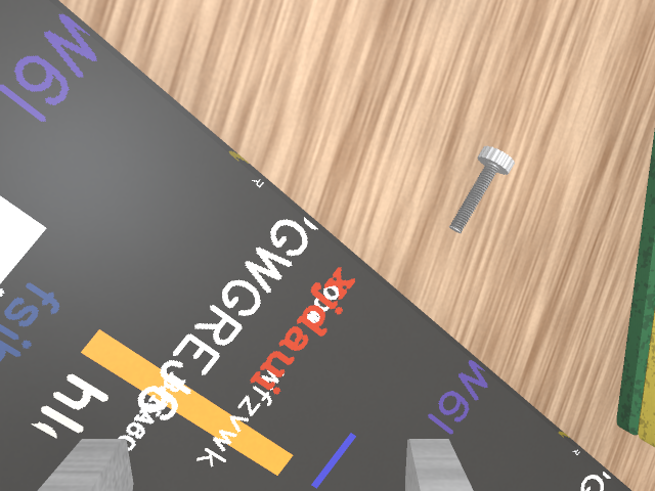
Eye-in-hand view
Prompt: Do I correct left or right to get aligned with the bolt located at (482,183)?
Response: Right.

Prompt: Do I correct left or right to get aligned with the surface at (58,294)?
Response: Left.

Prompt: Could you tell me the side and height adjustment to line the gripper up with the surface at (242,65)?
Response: Left by 1 cm and up by 5 cm.

